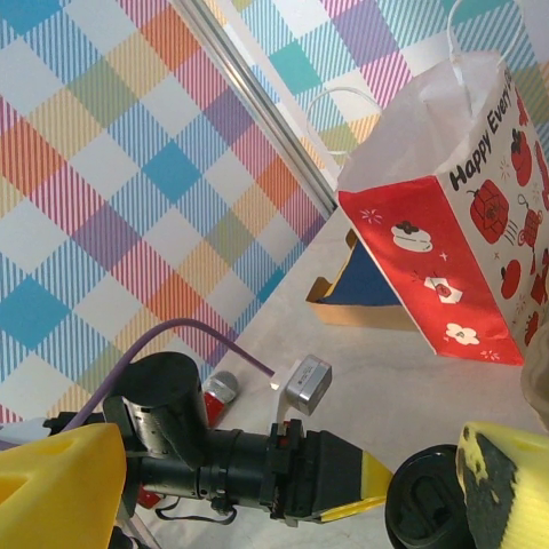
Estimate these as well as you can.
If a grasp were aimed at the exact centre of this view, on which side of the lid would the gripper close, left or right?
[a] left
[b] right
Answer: [a] left
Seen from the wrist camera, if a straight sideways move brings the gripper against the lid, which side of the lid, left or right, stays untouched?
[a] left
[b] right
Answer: [b] right
